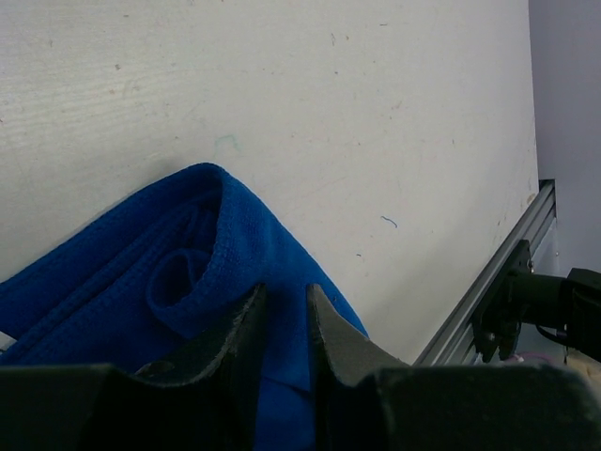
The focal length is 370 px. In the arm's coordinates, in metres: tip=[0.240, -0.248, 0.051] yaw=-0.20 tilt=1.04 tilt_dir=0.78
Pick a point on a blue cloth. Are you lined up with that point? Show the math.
Blue cloth: at (145, 277)
Where the gripper would land if lowered vertically: (277, 286)
Offset right in the image ~ -0.045 m
Offset up in the image ~ 0.005 m
Image right, in the arm's axes = (cos(yaw), sin(yaw)) = (cos(-0.20), sin(-0.20)) = (0.980, -0.199)
Image up, in the arm's axes = (-sin(yaw), cos(yaw)) = (0.199, 0.980)
Move = offset right * image right + offset up * image up = -0.045 * (0.980, -0.199) + 0.005 * (0.199, 0.980) = (-0.043, 0.014) m
New position = tip + move = (0.240, -0.248) + (-0.043, 0.014) = (0.197, -0.234) m
Distance to move = sqrt((-0.043)**2 + 0.014**2) = 0.045 m
Lined up (within 0.02 m)? 0.045 >= 0.02, so no
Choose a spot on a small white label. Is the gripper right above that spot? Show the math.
Small white label: at (7, 340)
Where the gripper would land if lowered vertically: (277, 286)
Offset right in the image ~ -0.086 m
Offset up in the image ~ -0.012 m
Image right, in the arm's axes = (cos(yaw), sin(yaw)) = (cos(-0.20), sin(-0.20)) = (0.980, -0.199)
Image up, in the arm's axes = (-sin(yaw), cos(yaw)) = (0.199, 0.980)
Move = offset right * image right + offset up * image up = -0.086 * (0.980, -0.199) + (-0.012) * (0.199, 0.980) = (-0.087, 0.005) m
New position = tip + move = (0.240, -0.248) + (-0.087, 0.005) = (0.153, -0.243) m
Distance to move = sqrt((-0.087)**2 + 0.005**2) = 0.087 m
Lined up (within 0.02 m)? 0.087 >= 0.02, so no
